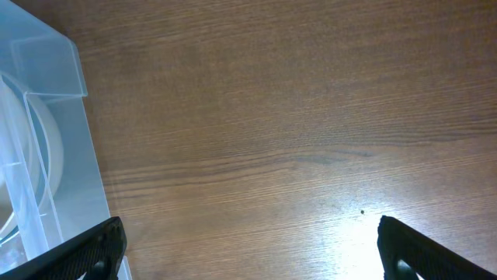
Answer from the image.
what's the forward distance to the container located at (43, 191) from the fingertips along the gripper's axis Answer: Roughly 10.3 cm.
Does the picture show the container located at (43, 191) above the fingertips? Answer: Yes.
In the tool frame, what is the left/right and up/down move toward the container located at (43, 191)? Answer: 17.4 cm left; 5.9 cm down.
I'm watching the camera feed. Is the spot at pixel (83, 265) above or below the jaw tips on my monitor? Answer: Below.
